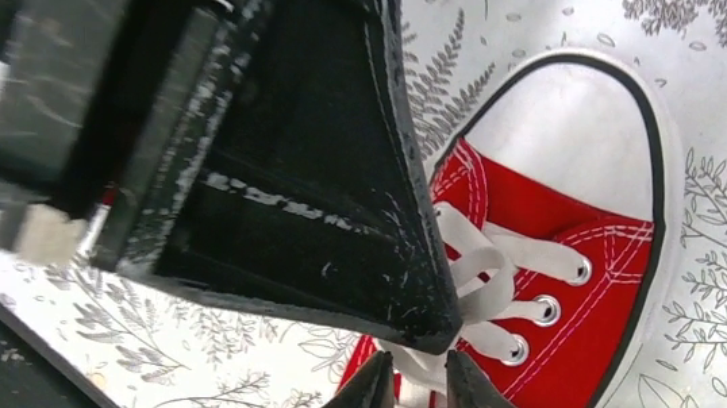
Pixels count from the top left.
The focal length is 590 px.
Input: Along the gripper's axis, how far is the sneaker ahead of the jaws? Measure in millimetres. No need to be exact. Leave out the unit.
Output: 63
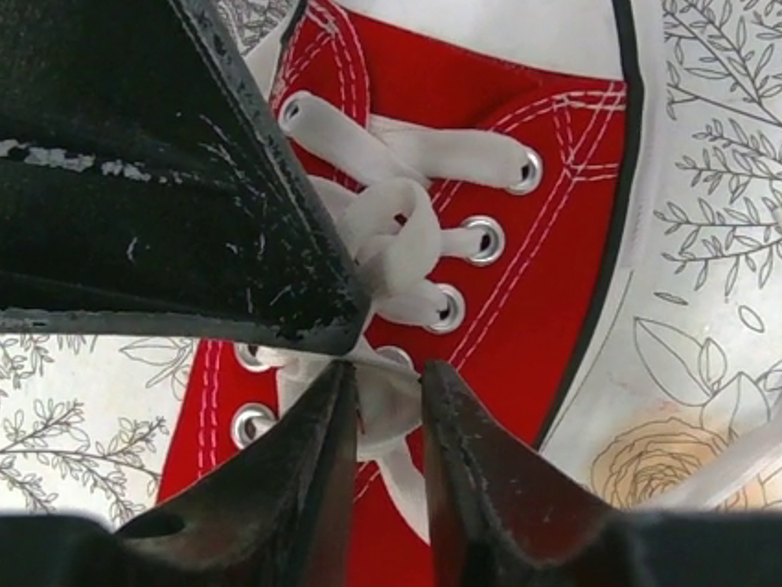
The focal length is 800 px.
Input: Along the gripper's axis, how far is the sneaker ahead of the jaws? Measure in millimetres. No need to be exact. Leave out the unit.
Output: 53
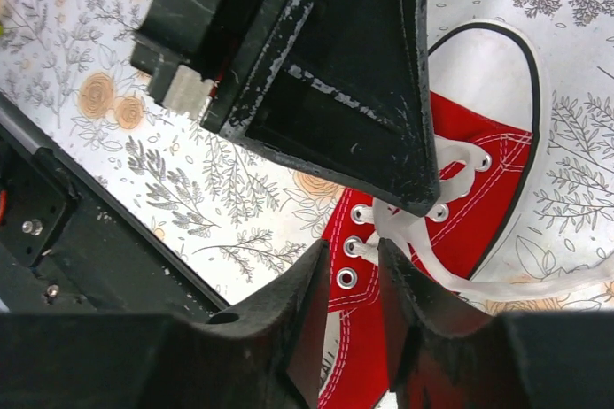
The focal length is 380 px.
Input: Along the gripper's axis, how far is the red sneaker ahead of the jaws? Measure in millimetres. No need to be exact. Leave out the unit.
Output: 68
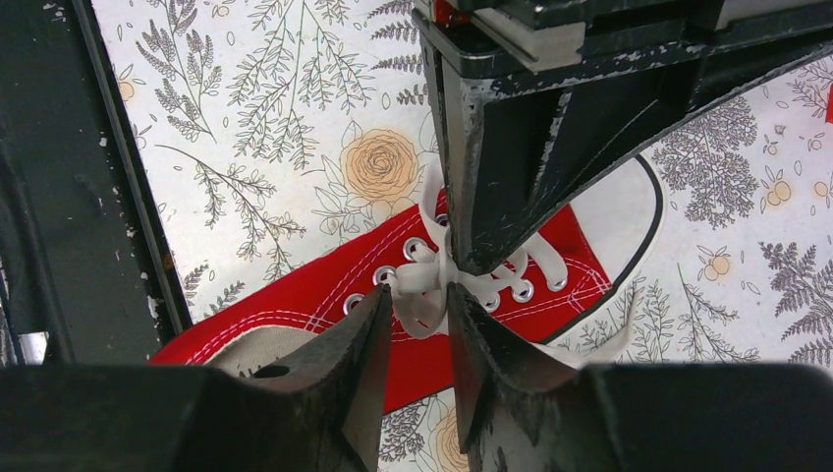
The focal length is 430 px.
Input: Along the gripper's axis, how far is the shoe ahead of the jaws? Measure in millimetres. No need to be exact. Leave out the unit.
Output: 38
